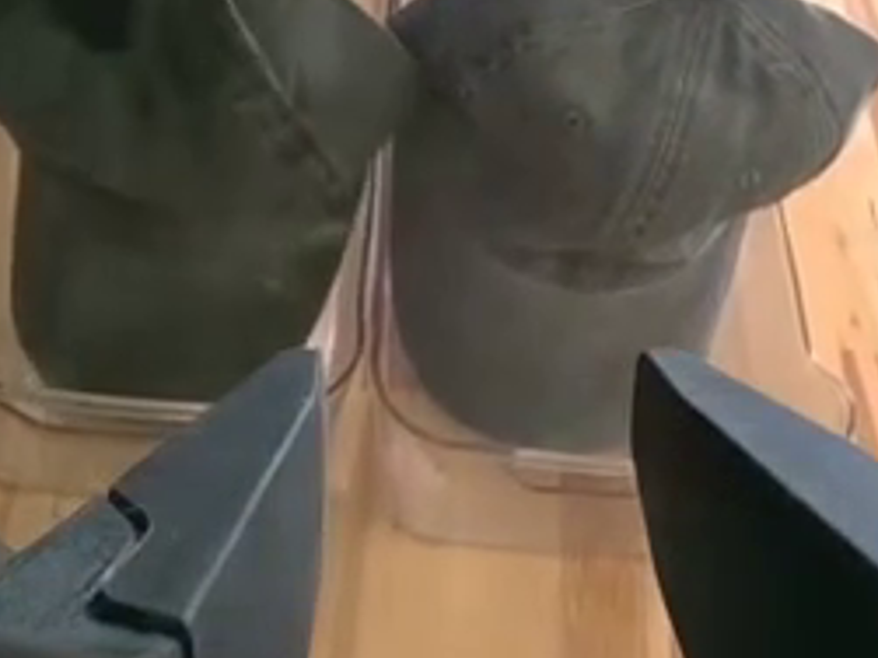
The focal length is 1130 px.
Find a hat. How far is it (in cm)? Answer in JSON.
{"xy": [645, 89], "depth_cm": 40.0}
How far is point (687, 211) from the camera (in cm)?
41.6
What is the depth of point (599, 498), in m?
0.479
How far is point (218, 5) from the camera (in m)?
0.380
